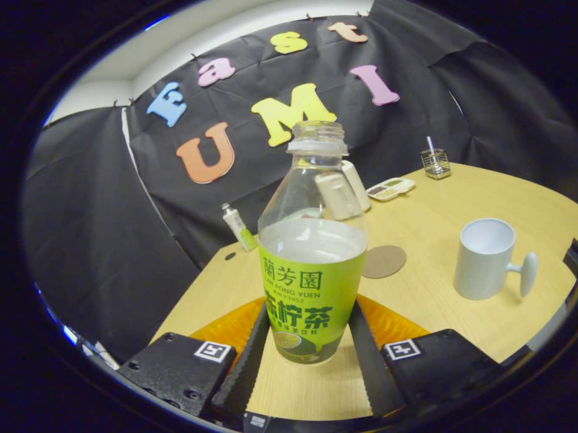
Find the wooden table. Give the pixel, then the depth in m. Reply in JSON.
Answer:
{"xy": [431, 325], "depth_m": 0.146}

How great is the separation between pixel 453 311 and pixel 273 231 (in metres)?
0.246

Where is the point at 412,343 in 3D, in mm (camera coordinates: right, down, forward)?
(55, 68, 56)

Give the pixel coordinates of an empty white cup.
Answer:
(484, 258)

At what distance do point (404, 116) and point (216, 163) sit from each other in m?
0.960

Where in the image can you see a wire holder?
(436, 163)

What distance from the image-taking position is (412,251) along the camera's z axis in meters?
0.304

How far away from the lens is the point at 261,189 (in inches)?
34.83

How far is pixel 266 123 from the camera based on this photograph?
32.24 inches

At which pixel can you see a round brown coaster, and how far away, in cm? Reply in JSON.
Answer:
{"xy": [383, 261], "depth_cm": 31.7}

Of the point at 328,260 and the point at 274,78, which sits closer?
the point at 328,260

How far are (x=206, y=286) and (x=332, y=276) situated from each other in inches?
22.47

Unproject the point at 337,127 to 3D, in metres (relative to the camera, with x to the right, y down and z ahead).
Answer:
(0.026, -0.058, 0.095)

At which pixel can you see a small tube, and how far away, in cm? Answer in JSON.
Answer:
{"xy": [239, 228], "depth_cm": 66.2}

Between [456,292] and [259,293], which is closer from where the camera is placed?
[456,292]

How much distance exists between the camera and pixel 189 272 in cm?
85.9

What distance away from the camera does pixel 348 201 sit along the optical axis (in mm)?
97

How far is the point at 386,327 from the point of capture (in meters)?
0.083

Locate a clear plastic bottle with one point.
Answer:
(311, 253)

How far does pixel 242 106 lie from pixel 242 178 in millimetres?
433

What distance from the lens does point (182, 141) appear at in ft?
2.772

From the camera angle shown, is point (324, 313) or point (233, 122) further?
point (233, 122)

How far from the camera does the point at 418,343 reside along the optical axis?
0.179 ft
